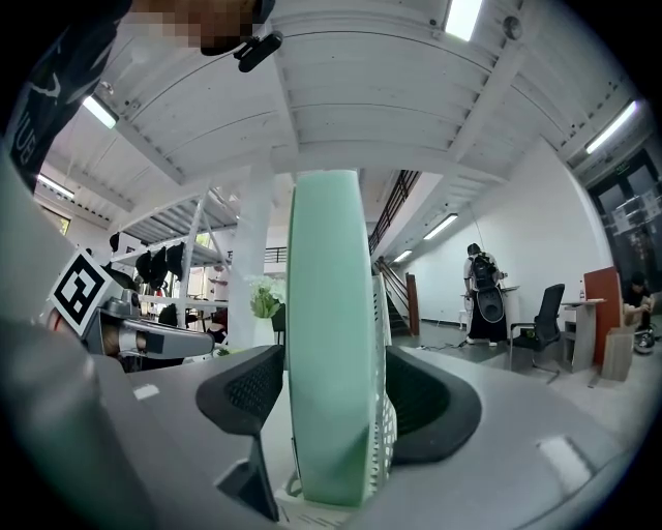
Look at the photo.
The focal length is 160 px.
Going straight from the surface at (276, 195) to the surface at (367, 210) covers 4.24 m.
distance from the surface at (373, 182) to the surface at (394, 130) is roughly 5.29 m
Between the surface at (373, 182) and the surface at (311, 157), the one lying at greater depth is the surface at (373, 182).
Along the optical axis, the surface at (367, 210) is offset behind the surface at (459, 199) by 4.90 m.
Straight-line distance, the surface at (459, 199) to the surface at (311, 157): 2.78 m.
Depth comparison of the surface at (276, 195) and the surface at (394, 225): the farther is the surface at (276, 195).
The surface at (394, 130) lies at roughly 1.38 m from the camera.
